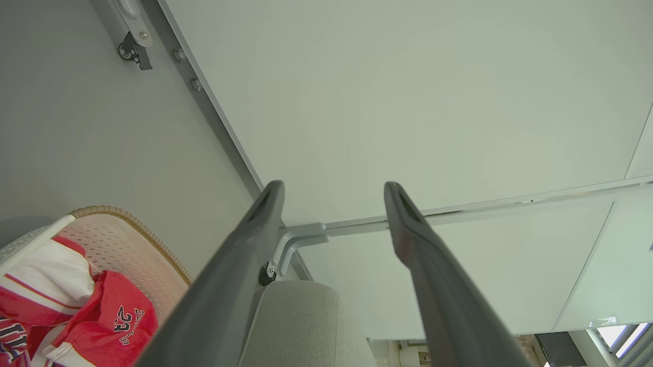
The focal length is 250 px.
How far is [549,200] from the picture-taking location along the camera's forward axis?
0.78 metres

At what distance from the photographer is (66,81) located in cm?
42.1

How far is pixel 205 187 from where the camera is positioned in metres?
0.71

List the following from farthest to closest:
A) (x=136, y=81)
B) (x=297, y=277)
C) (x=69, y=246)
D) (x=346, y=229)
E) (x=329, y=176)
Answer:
(x=297, y=277)
(x=346, y=229)
(x=329, y=176)
(x=136, y=81)
(x=69, y=246)

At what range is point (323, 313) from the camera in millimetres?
622

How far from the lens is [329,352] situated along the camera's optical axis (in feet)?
1.81

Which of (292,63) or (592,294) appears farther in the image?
(592,294)

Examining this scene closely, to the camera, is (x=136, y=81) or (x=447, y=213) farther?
(x=447, y=213)

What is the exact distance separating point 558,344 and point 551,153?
3975mm

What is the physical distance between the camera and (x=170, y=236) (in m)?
0.57

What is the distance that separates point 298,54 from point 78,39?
1.451 feet

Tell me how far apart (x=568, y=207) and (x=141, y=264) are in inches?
45.96

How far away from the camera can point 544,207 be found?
2.620 feet

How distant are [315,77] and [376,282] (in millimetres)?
934

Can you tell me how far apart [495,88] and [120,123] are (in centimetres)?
86.4

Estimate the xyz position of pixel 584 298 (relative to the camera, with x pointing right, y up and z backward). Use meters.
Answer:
(1.183, -0.567, -1.067)

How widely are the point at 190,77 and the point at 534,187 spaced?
1111mm

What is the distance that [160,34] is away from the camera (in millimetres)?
644

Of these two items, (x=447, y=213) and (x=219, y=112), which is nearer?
(x=219, y=112)

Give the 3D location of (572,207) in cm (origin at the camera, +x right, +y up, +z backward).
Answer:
(80.8, -10.8, -78.7)

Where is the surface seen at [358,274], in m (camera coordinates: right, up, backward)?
(0.143, -0.451, -1.122)

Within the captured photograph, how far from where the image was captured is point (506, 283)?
3.421ft

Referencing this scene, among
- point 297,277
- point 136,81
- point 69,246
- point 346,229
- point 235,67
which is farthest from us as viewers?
point 297,277
